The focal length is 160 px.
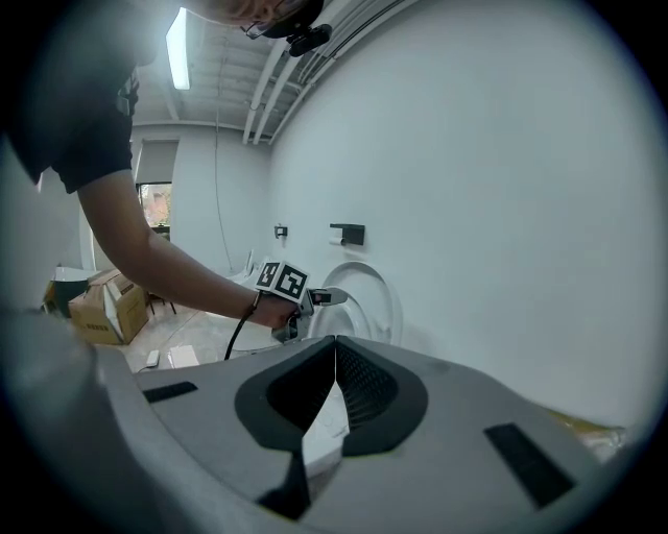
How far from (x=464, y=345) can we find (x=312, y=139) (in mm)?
1693

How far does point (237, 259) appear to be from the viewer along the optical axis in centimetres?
244.2

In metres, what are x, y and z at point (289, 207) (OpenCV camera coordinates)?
(-0.506, -0.583, 1.614)

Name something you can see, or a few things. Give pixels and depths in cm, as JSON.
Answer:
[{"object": "toilet seat", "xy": [368, 298], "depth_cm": 50.4}]

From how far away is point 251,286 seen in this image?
6.067 feet

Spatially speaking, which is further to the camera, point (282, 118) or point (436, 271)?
point (282, 118)

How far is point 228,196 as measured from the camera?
7.276ft

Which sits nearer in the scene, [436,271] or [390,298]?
[390,298]

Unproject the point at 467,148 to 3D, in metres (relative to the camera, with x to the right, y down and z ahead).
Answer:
(0.427, -0.371, 0.367)

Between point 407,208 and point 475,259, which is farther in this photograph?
point 407,208

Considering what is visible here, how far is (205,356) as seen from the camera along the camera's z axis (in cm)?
104.7

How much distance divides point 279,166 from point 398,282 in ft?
7.275

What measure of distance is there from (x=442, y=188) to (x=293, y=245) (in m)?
1.352

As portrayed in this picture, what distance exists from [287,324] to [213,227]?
2.743 meters

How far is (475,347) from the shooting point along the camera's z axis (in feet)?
1.231

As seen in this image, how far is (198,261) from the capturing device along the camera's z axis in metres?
2.099

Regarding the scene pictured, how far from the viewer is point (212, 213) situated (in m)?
2.126

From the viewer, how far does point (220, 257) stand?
2290mm
